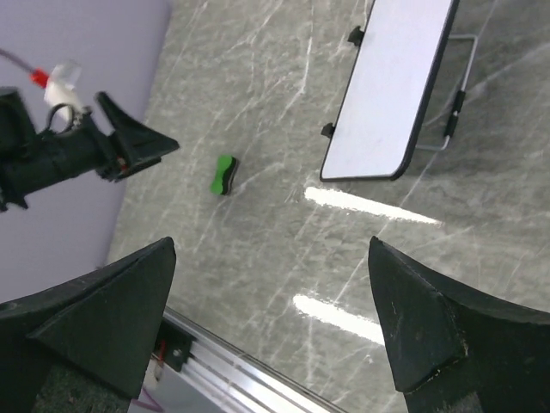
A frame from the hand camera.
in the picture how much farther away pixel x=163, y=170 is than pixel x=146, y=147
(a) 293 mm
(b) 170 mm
a
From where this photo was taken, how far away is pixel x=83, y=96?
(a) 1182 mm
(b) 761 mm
b
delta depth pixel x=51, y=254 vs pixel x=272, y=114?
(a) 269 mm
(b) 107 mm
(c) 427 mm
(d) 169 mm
d
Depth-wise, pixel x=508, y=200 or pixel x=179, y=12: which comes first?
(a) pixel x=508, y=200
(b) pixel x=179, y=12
a
